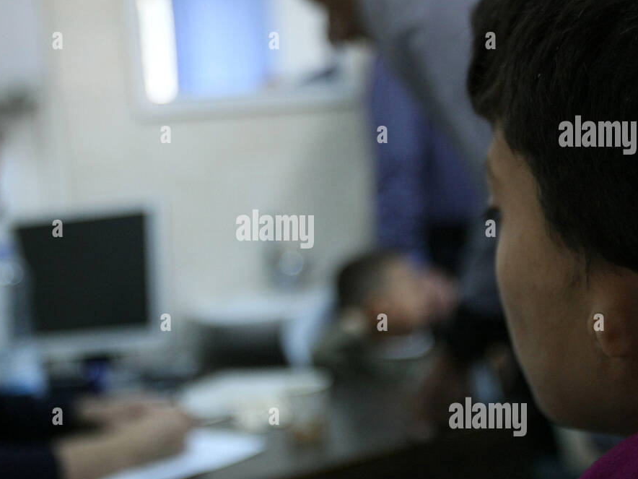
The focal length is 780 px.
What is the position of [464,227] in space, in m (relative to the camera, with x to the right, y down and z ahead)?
(0.46, -0.04, 2.53)

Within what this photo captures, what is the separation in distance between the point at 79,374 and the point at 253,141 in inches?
48.3

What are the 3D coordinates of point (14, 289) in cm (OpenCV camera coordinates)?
(-86, 14, 216)

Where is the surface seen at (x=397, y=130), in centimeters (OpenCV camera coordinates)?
(25, -34, 250)

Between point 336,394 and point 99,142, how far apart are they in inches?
53.9

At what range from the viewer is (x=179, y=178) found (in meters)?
2.80

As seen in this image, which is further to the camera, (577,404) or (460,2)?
(460,2)

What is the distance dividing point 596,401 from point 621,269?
4.3 inches

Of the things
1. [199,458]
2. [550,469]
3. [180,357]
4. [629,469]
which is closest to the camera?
[629,469]

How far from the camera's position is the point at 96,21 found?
8.55 ft

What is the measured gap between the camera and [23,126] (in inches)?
98.2

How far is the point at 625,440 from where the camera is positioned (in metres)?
0.52

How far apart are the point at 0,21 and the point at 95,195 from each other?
0.65 m

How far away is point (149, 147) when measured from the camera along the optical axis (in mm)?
2737

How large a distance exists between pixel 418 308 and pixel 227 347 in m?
0.69

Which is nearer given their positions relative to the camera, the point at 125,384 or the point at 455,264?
the point at 125,384

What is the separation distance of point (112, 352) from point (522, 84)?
71.0 inches

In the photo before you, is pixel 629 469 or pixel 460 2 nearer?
pixel 629 469

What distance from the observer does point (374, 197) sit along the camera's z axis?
303 cm

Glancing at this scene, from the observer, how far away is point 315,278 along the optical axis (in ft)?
9.84

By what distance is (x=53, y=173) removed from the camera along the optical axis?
2.58 meters

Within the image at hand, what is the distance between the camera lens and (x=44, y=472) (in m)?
1.14

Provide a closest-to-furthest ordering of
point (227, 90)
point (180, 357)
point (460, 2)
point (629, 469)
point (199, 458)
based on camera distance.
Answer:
point (629, 469) → point (460, 2) → point (199, 458) → point (180, 357) → point (227, 90)
